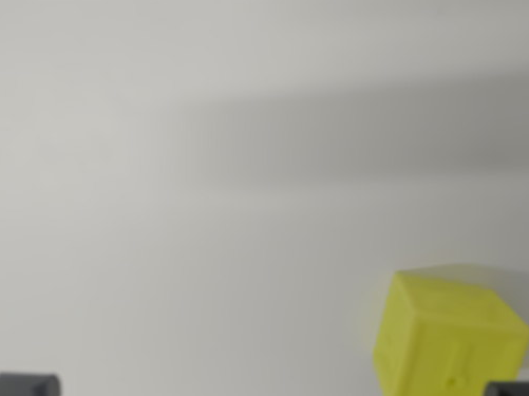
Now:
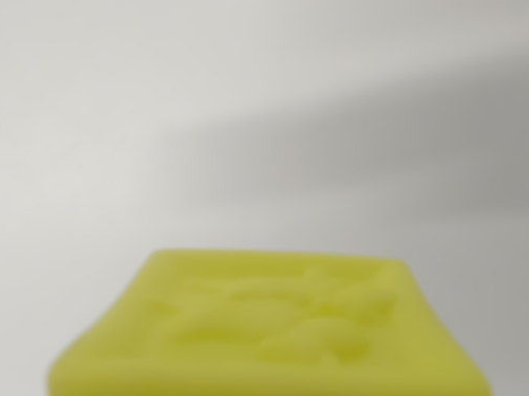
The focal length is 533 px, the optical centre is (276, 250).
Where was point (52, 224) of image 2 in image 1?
[227, 305]
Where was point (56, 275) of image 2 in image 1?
[221, 348]
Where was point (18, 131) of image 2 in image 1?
[216, 225]
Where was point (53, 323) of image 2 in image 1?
[208, 389]
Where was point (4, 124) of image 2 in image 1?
[206, 217]
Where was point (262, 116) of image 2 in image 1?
[435, 239]
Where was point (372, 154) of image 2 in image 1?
[525, 283]
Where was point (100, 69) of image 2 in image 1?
[302, 183]
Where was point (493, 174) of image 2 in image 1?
out of view
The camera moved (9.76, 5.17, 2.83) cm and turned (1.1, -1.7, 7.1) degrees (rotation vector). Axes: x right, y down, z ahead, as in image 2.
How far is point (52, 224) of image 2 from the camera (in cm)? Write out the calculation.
Match in image 1: (227, 305)
Lens distortion: small
With the camera's turn undone = (227, 305) rotated by (-1.1, 1.7, -7.1) degrees = (251, 320)
Parallax in x = 251 − 52 = 199 px
Pixels from centre = 251 − 276 = -25 px
Depth = (focal length × move right − pixels from centre × move ahead) ÷ parallax = (533 × 9.76 − (-25) × 2.83) ÷ 199 = (5202.08 − (-70.75)) ÷ 199 = 5272.83 ÷ 199 = 26.5 cm
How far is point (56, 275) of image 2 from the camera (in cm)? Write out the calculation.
Match in image 1: (221, 348)
Lens distortion: small
With the camera's turn undone = (221, 348) rotated by (-1.1, 1.7, -7.1) degrees = (250, 363)
Parallax in x = 250 − 56 = 194 px
Pixels from centre = 250 − 276 = -26 px
Depth = (focal length × move right − pixels from centre × move ahead) ÷ parallax = (533 × 9.76 − (-26) × 2.83) ÷ 194 = (5202.08 − (-73.58)) ÷ 194 = 5275.66 ÷ 194 = 27.2 cm
